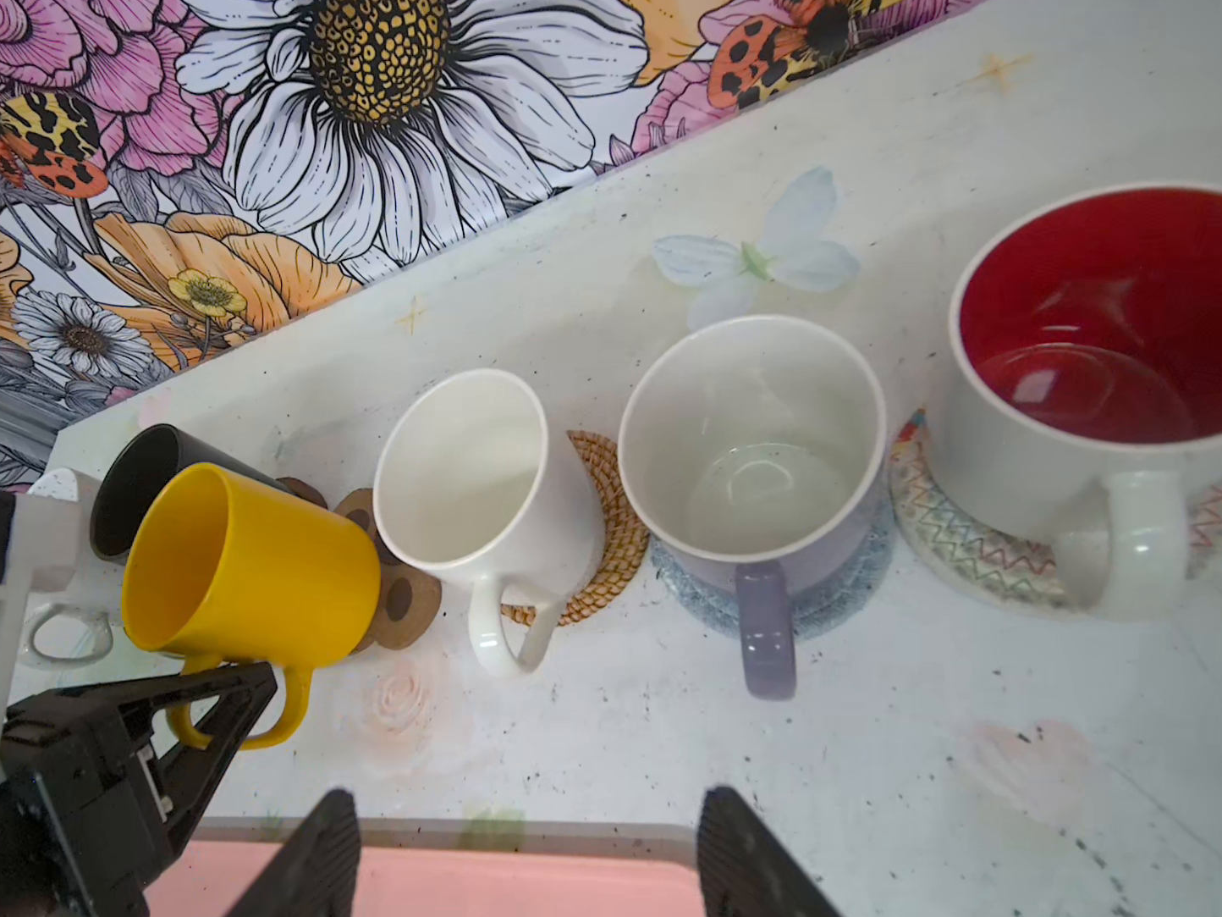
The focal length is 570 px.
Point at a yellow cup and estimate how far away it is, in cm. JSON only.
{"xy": [250, 565], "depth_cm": 24.5}
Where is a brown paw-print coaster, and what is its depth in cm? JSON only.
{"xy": [404, 603], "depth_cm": 34.3}
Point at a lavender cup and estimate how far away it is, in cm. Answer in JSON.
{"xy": [750, 449], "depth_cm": 27.2}
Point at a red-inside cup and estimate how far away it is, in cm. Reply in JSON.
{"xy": [1154, 326], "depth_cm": 19.0}
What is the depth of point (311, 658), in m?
0.281
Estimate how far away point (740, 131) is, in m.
0.364
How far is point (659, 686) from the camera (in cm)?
26.6
